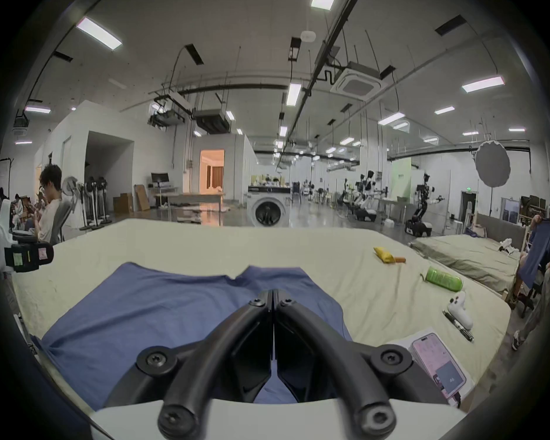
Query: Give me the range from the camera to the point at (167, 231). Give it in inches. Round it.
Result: 35
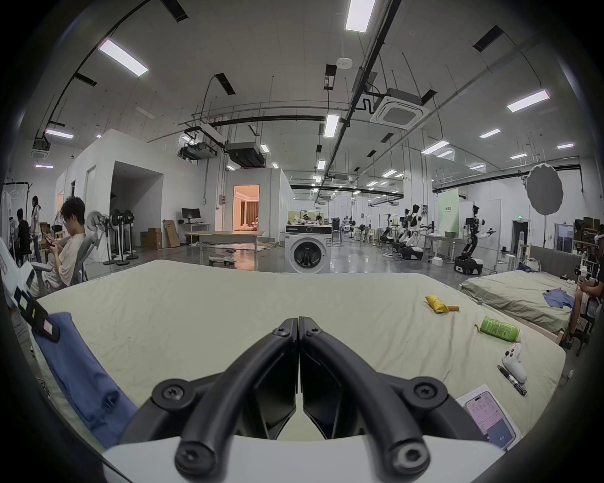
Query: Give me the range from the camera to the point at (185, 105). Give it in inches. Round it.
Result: 175
